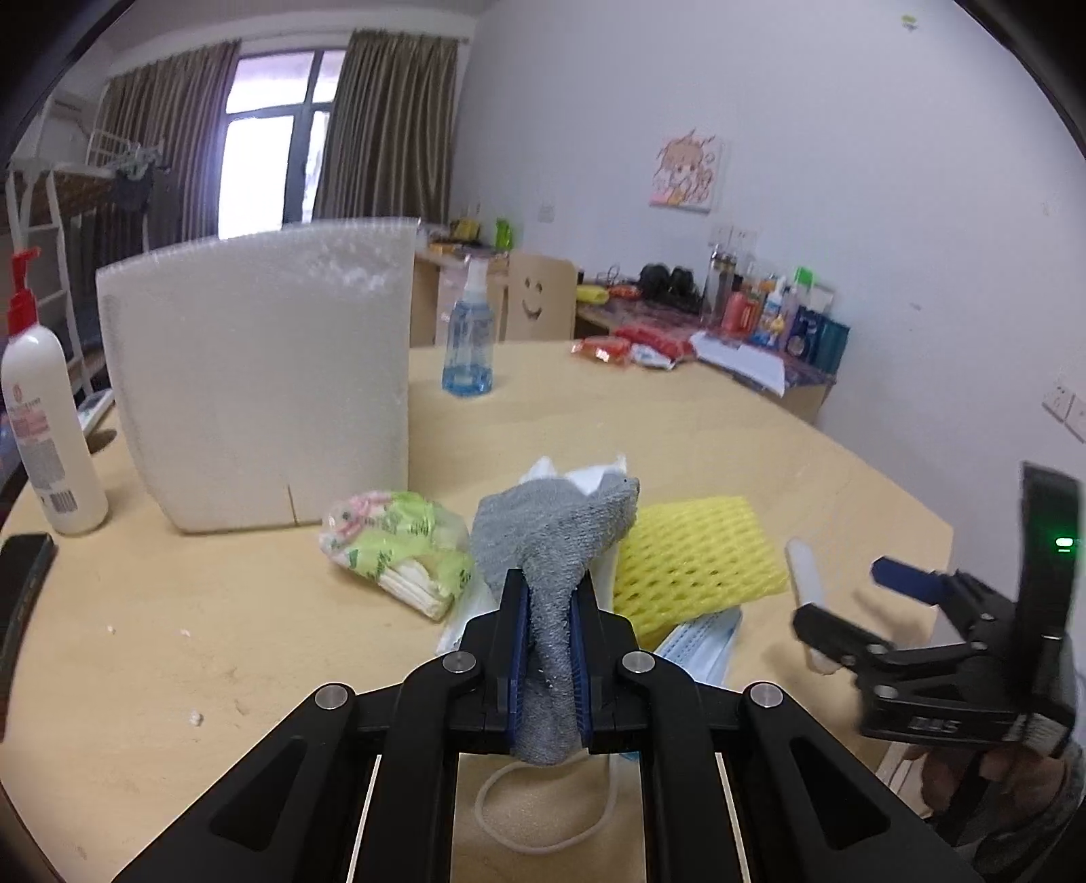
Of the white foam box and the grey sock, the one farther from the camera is the white foam box.
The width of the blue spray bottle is 4.3cm.
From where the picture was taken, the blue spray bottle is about 37.1cm away.
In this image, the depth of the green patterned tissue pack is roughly 18.1cm.
